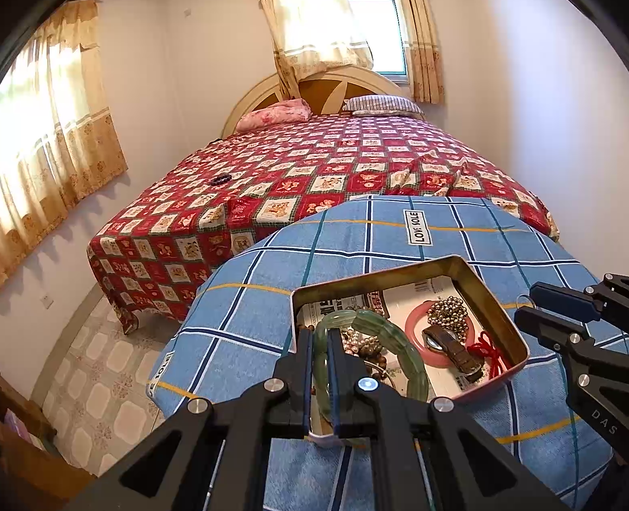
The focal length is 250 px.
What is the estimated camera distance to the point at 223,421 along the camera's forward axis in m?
0.058

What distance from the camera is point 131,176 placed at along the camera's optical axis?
161.9cm

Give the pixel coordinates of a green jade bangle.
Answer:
(391, 332)

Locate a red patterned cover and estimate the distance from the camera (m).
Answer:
(354,163), 0.659 m

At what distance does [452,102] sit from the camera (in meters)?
1.698

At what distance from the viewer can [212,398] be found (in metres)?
0.188

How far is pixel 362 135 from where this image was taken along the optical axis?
42.24 inches

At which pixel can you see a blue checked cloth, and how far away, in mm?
[354, 252], 338 mm

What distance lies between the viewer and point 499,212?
1.176 feet

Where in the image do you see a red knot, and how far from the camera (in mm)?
(487,348), 182 mm

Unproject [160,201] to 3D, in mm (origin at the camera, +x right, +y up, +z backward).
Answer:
(-558, 206, -761)

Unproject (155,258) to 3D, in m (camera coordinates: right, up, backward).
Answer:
(-0.488, -0.001, -0.648)

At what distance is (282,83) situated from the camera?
1.831 metres

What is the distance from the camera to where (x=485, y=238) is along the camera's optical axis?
0.322 metres

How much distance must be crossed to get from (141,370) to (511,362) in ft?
4.206

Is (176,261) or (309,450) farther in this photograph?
(176,261)

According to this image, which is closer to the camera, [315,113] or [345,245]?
[345,245]

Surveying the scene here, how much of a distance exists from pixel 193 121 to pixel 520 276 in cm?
285.6

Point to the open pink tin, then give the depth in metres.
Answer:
(491,312), 0.199 metres

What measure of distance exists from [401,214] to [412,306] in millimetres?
193

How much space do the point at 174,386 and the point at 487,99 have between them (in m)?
2.700

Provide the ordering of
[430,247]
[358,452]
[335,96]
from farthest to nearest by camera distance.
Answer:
[335,96] > [430,247] > [358,452]

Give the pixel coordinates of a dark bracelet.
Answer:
[220,180]
